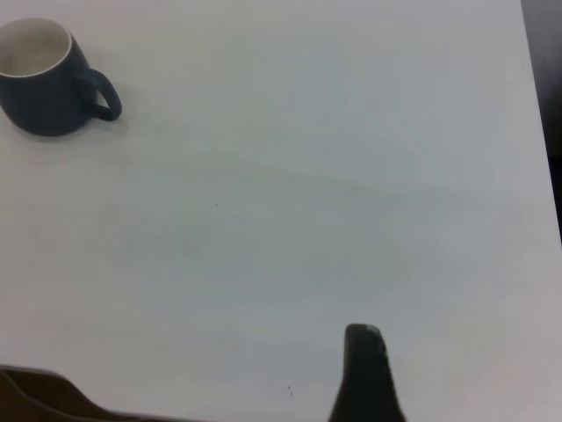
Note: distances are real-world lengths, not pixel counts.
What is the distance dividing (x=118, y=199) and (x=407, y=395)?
320 millimetres

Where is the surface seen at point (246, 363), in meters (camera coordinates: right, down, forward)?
(-0.025, 0.125, 0.453)

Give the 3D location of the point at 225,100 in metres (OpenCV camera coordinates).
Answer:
(-0.056, -0.126, 0.588)

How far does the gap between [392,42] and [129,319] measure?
1.427ft

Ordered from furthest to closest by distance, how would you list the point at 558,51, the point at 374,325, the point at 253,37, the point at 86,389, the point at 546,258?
the point at 558,51, the point at 253,37, the point at 546,258, the point at 374,325, the point at 86,389

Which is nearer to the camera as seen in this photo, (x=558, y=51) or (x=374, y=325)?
(x=374, y=325)

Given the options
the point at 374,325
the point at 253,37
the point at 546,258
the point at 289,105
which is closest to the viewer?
the point at 374,325

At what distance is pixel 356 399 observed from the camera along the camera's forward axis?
3.69 inches

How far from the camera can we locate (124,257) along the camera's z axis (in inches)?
19.47

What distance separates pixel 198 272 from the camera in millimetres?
490

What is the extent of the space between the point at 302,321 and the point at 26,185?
299 mm

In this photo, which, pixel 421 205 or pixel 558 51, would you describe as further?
pixel 558 51

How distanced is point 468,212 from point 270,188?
19.7cm

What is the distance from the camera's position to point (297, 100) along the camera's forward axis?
59.3 cm

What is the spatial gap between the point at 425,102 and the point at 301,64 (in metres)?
0.147

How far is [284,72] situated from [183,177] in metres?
0.177

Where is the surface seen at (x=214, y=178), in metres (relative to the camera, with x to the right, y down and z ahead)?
(-0.062, -0.037, 0.540)

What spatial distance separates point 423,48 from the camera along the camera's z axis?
639 mm

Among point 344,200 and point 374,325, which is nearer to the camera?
point 374,325

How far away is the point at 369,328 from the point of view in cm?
47.1

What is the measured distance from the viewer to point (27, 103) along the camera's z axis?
50.5 cm

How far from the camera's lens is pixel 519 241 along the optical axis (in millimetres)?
519

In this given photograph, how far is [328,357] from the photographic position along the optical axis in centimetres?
45.8
